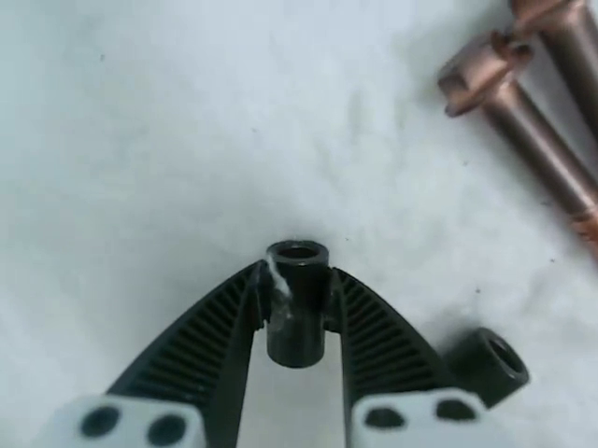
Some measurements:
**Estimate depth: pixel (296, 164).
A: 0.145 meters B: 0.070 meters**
A: 0.145 meters

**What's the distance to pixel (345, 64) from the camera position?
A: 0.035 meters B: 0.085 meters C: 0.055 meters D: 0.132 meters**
D: 0.132 meters

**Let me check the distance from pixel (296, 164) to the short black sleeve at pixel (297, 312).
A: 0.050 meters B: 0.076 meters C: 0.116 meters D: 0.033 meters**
A: 0.050 meters

